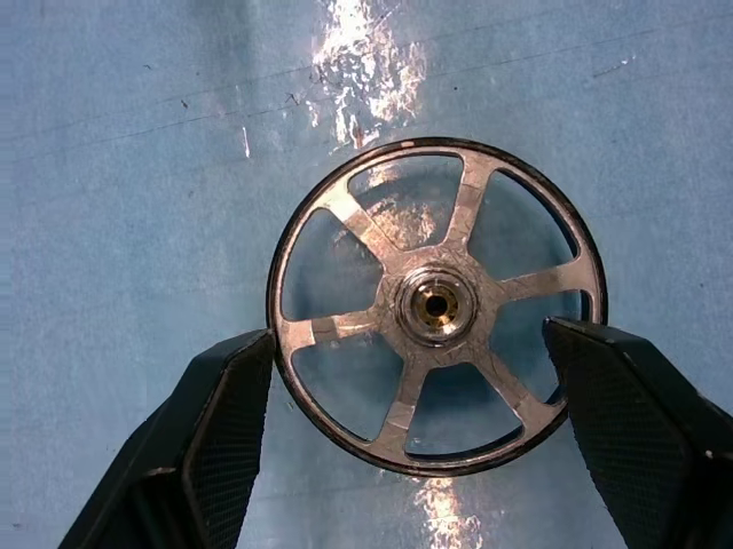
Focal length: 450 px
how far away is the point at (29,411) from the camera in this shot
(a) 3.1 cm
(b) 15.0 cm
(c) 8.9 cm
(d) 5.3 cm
b
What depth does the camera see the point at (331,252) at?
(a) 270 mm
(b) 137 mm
b
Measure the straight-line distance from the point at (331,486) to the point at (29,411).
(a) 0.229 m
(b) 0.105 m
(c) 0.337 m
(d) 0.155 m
b
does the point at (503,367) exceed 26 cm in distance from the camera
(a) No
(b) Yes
a
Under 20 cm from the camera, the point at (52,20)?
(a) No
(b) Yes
b
